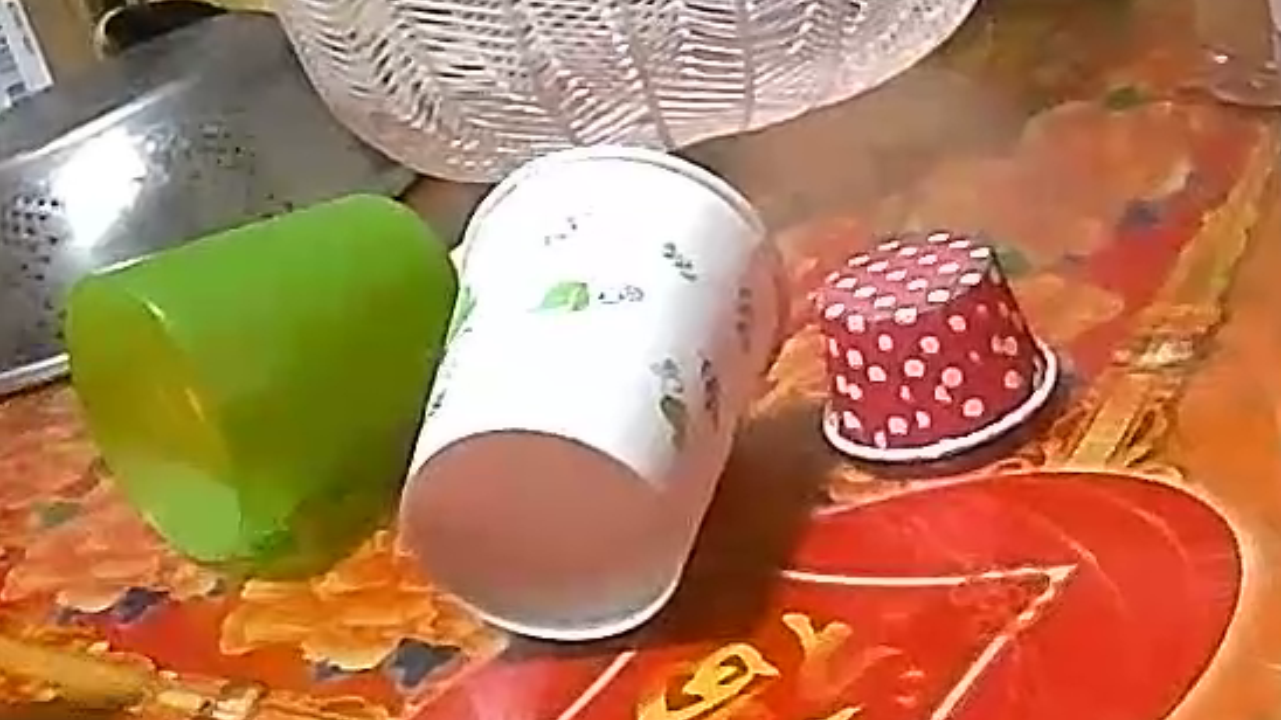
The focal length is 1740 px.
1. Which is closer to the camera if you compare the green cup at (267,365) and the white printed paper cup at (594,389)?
the white printed paper cup
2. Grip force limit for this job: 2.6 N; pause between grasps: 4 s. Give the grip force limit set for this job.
2.6 N
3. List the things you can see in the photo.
A green cup, a white printed paper cup, a red polka-dot baking cup, a clear textured plastic dish and a perforated metal item are on a colourful floral surface.
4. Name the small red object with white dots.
A paper baking cup, upside down
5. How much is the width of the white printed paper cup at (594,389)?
5.5 cm
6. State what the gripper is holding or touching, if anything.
Nothing; no gripper is visible
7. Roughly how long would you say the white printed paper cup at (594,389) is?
9.7 cm
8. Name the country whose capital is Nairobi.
Kenya
